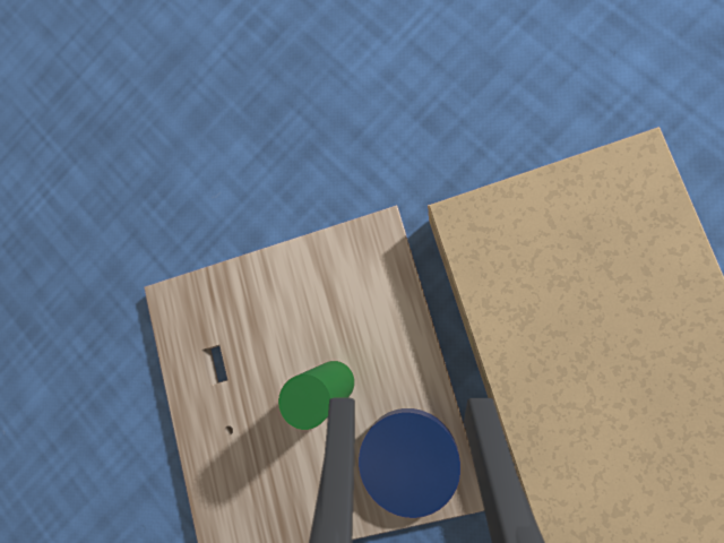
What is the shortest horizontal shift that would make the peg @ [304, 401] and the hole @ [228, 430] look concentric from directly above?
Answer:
0.06 m
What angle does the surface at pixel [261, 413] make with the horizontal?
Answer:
0 deg
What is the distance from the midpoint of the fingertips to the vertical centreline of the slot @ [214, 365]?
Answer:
0.10 m
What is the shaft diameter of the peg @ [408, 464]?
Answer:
0.04 m
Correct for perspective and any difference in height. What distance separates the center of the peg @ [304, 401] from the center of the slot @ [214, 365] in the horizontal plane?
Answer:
0.06 m
